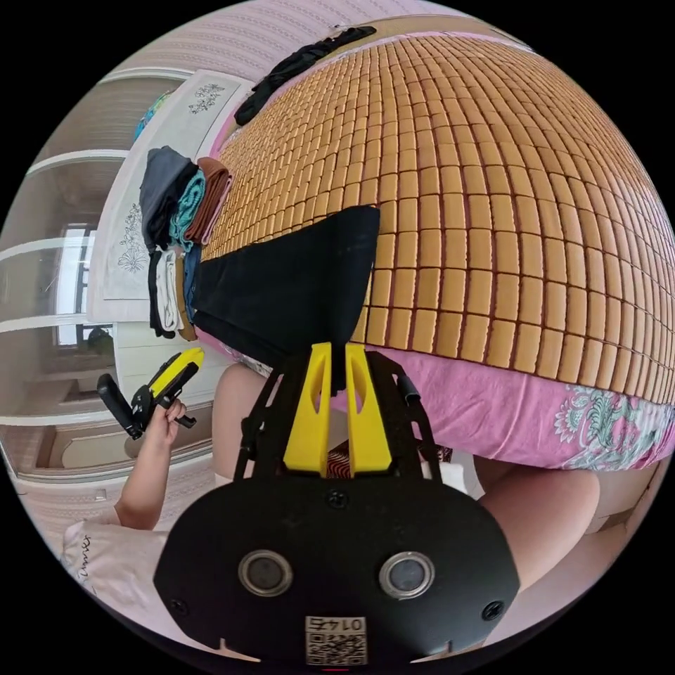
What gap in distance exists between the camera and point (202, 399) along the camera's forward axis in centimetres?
109.8

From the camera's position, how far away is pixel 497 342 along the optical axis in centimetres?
12.3

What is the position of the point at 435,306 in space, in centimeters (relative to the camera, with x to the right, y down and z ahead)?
(8.0, -3.3, 15.1)

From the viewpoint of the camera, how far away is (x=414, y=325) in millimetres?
162

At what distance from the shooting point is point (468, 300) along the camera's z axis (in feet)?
0.44

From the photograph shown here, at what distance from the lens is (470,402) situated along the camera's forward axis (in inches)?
5.48

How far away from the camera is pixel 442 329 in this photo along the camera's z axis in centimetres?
14.9

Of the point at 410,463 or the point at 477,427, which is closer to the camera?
the point at 410,463

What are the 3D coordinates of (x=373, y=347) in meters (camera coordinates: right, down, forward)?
(0.034, 0.002, 0.190)

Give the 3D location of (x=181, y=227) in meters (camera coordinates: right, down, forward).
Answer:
(-0.453, -0.338, 0.397)

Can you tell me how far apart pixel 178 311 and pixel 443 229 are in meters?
0.75

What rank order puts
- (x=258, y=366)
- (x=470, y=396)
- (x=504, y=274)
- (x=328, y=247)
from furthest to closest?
(x=258, y=366) > (x=328, y=247) > (x=470, y=396) > (x=504, y=274)

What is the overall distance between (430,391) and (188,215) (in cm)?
65.6

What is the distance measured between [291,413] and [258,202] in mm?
402

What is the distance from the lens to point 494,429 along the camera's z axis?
0.417ft

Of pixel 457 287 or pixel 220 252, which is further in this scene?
pixel 220 252

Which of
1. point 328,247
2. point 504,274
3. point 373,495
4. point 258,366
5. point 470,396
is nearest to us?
point 373,495

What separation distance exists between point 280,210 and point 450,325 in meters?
0.29

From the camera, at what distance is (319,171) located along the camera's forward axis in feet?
0.70

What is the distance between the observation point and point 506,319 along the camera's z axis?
11.7cm

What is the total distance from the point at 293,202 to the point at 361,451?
1.042ft

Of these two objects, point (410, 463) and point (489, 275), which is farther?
point (489, 275)

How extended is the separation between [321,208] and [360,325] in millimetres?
161
